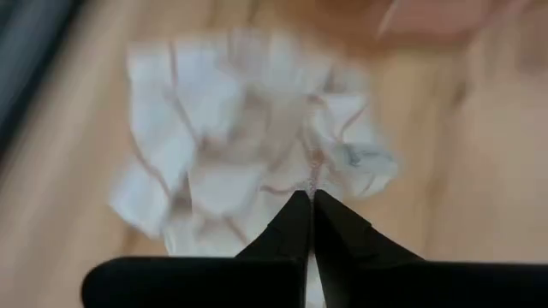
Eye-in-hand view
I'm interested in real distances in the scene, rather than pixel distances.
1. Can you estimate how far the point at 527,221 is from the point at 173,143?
15.4 inches
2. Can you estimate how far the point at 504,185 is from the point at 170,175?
14.4 inches
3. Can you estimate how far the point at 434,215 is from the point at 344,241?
10.8 inches
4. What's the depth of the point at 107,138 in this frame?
12.6 inches
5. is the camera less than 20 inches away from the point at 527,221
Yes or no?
yes
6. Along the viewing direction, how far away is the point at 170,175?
11.9 inches
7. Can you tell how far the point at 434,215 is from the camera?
11.4 inches
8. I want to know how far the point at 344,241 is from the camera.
2.6 inches
